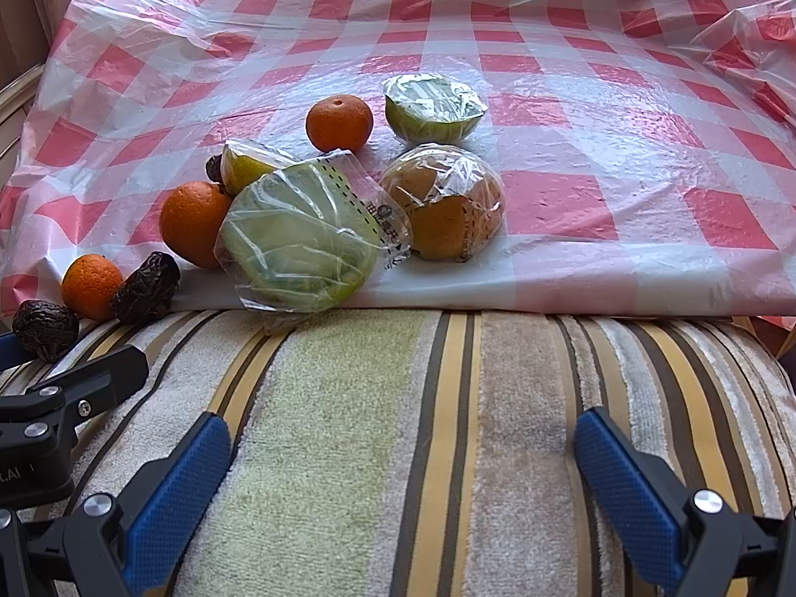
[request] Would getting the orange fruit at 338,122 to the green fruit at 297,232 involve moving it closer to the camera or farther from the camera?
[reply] closer
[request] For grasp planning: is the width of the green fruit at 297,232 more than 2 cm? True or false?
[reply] true
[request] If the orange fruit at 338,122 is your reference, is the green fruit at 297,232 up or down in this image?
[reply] down
